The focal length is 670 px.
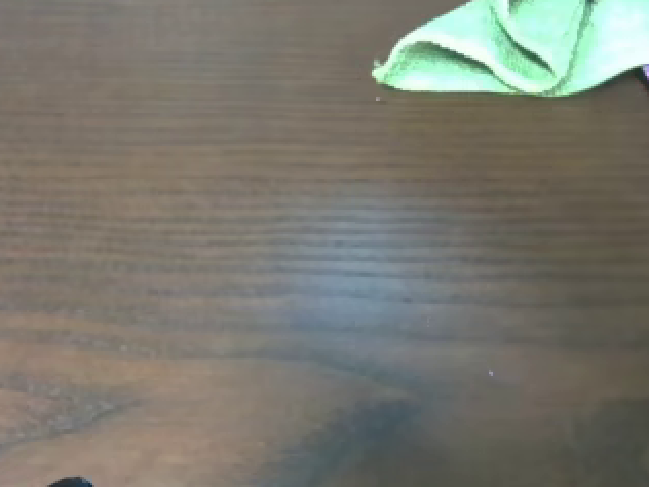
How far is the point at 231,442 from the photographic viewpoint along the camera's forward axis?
18.3cm

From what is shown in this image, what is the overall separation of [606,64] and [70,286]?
0.644 feet

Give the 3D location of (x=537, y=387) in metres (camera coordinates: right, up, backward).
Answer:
(0.062, -0.042, -0.186)

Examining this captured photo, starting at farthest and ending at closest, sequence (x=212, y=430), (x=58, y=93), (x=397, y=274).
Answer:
(x=58, y=93), (x=397, y=274), (x=212, y=430)

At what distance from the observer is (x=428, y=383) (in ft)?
0.618

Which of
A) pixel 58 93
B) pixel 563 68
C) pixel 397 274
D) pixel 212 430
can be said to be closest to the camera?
pixel 212 430

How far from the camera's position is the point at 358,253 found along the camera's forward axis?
21.2cm

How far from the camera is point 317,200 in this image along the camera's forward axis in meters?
0.223

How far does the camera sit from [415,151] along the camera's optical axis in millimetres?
232

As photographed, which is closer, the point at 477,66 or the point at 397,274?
the point at 397,274

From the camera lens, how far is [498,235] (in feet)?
0.699

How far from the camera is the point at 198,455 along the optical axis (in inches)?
7.16

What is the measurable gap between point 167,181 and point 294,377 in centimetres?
8.1

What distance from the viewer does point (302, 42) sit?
26.1 centimetres

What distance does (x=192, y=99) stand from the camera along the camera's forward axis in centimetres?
24.8

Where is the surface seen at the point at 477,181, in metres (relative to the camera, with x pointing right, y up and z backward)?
(0.053, 0.021, -0.225)

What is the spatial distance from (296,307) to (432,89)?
0.322 feet

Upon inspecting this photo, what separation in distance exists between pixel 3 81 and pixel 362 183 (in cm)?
13.4

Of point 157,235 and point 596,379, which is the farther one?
point 157,235

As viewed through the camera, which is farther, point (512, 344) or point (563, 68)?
point (563, 68)

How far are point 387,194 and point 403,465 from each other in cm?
8.9

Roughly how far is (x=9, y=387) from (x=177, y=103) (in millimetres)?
109

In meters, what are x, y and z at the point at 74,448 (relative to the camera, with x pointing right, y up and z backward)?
(-0.066, -0.055, -0.185)
